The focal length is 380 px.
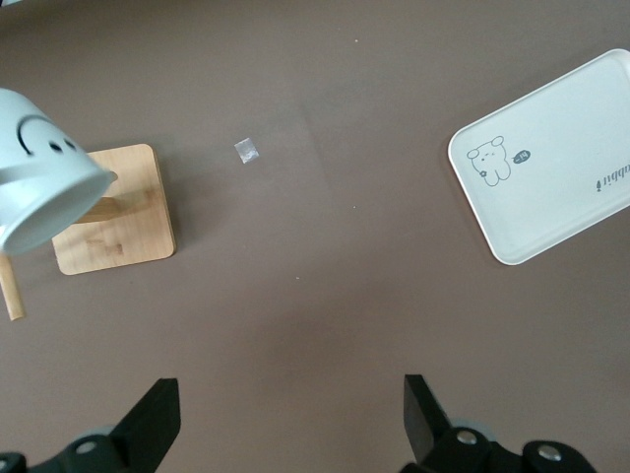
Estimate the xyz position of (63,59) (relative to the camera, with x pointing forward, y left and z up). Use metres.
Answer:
(0.507, 0.342, 0.243)

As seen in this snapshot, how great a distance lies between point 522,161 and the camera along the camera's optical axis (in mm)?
559

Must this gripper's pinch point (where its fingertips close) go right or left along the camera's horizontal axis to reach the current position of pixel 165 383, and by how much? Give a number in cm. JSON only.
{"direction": "left", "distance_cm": 4.7}

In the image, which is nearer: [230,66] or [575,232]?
[230,66]

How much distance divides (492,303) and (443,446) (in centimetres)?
53.2

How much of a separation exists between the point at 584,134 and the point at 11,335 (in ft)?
2.897

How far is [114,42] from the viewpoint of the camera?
50.9 cm

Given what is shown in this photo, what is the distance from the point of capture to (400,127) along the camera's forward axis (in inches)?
21.44

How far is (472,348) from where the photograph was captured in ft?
1.915

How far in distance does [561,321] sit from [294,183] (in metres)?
0.464

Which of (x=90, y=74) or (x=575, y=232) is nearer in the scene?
(x=90, y=74)

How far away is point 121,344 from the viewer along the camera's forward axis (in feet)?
1.803

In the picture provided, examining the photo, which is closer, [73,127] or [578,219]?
[73,127]

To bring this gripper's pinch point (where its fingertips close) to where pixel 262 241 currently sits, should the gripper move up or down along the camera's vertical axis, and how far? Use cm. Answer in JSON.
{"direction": "up", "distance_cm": 6.1}

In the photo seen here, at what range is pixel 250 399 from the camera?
0.570m

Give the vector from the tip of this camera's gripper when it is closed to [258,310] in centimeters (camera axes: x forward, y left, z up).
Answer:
(39.3, 7.7, -4.0)

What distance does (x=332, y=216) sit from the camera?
551mm

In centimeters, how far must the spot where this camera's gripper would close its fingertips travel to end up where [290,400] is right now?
44.8

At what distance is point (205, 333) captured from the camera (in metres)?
0.556

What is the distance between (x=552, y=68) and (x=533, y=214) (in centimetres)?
21.3

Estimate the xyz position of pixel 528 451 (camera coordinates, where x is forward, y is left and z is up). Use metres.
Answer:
(0.097, -0.054, -0.054)

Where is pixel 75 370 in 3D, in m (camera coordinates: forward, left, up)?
(0.549, 0.353, -0.188)

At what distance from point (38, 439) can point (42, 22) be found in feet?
1.915

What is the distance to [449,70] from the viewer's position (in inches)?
21.31

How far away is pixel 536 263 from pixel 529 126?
0.205 m
